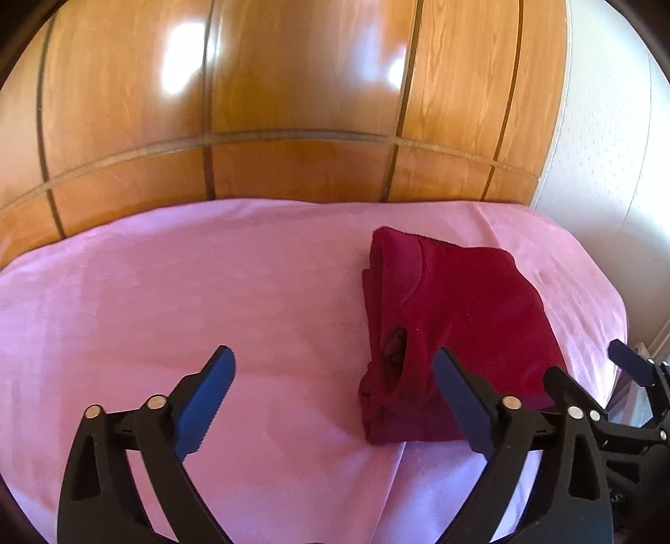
Between pixel (214, 462) and pixel (469, 170), the one that comes first in depth is pixel (214, 462).
Between pixel (325, 467) and pixel (457, 77), the one that comes first in depth is pixel (325, 467).
Between pixel (403, 425) and pixel (328, 361), the one that comes first in depth is pixel (403, 425).
Pixel (391, 98) lies at roughly 415 mm from the camera.
